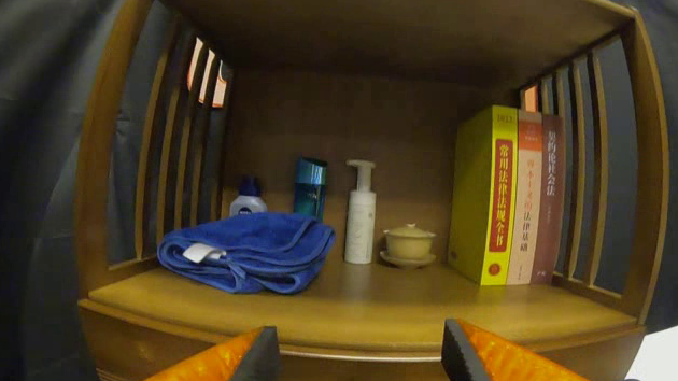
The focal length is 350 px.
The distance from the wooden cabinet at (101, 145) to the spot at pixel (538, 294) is 548 mm.
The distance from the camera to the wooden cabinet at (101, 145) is 295 mm.
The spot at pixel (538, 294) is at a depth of 388 mm.
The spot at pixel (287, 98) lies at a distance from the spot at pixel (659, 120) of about 597 mm.
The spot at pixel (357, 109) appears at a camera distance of 645 mm.
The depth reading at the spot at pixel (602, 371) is 231 mm.
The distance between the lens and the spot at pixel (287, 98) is 644 mm.
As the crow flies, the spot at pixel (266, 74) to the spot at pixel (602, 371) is 741 mm.
